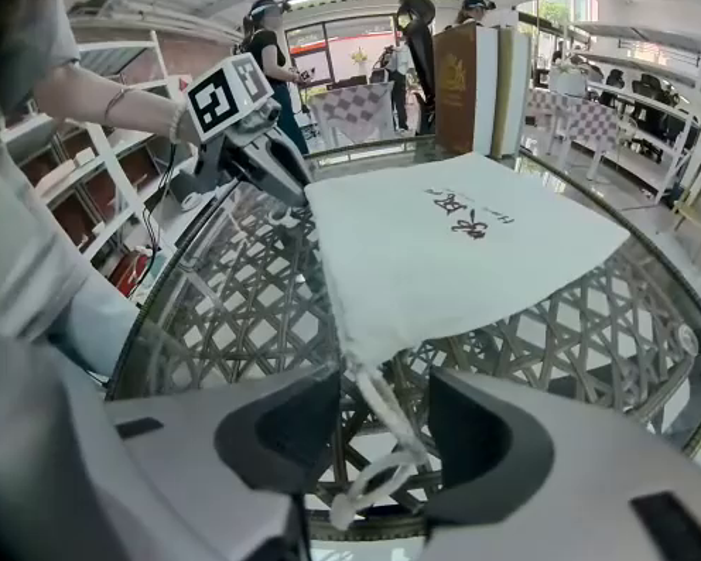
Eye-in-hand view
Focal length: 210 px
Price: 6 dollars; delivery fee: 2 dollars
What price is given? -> The price given is 6 dollars.
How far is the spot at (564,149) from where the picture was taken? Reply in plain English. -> The camera is separated from the spot at (564,149) by 1.033 meters.
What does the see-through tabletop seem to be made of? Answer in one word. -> Glass
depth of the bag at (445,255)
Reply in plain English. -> The estimated depth of the bag at (445,255) from the camera is 0.157 meters.
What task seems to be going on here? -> Someone seems to be using hand-held grippers to handle a drawstring bag on a table.
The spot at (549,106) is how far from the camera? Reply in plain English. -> The camera is separated from the spot at (549,106) by 0.989 meters.
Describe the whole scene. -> A white drawstring bag with dark writing lies on a glass-topped table with a woven lattice beneath it, and the jaws of a gripper are in the foreground. A second gripper with a black-and-white marker cube reaches in from the left, near a person's arm. Behind are shelves, checkered tablecloths and a few people in a bright room.
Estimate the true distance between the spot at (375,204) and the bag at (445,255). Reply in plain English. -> Measured point to point, the spot at (375,204) and the bag at (445,255) are 0.103 meters apart.
